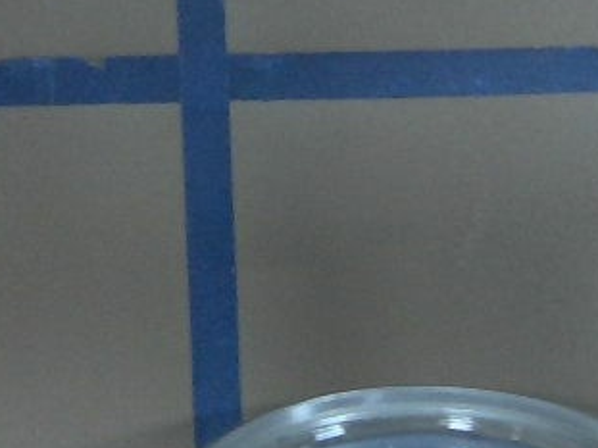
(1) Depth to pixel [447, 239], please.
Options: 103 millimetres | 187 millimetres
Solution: 187 millimetres
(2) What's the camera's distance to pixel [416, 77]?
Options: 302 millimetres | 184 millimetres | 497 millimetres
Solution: 184 millimetres
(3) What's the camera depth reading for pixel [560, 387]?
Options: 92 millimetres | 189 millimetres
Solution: 189 millimetres
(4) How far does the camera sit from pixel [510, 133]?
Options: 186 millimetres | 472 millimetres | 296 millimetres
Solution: 186 millimetres
